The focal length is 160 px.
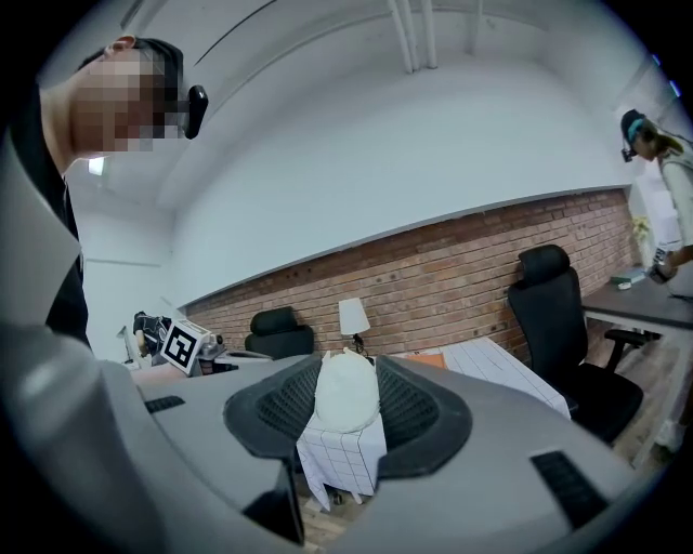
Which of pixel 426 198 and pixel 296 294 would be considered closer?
pixel 426 198

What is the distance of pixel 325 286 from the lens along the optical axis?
1074 millimetres

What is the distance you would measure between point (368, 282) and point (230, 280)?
3.838 feet

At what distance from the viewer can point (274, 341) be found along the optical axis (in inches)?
40.90

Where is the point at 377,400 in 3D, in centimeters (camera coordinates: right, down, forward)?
(1.9, 8.2, 9.1)

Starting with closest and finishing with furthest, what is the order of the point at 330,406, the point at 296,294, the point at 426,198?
the point at 330,406, the point at 426,198, the point at 296,294

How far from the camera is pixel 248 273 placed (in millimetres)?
1143

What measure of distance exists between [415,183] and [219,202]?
186.2cm

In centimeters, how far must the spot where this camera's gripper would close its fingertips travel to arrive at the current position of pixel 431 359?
66.1

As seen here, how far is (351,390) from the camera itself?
9.3cm

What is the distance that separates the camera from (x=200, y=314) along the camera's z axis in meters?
1.69

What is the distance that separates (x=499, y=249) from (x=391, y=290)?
26.87 inches

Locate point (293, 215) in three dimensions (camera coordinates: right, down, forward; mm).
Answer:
(-361, -403, 1019)

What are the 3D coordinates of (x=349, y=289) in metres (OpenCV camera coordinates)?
(0.006, 0.083, 1.015)

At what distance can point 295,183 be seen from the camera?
40.77 inches

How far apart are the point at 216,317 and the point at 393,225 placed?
2.03 metres

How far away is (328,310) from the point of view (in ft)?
3.47

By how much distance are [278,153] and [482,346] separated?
6.354ft

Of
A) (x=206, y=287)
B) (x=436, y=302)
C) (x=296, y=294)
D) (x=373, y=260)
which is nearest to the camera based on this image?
(x=436, y=302)

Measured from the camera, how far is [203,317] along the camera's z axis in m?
1.66

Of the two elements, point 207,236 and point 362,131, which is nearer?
point 362,131

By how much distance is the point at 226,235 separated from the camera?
4.219 feet

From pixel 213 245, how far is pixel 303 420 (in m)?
1.90

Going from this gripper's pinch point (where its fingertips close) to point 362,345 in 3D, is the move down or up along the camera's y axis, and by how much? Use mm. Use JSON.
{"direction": "down", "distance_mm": 330}

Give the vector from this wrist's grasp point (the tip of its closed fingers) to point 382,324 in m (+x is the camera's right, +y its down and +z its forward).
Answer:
(0.211, 0.231, 0.827)

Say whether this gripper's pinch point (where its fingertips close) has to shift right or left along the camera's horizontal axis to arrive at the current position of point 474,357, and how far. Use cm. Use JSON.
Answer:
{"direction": "right", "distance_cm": 58.2}

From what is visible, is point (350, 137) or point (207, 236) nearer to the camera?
point (350, 137)
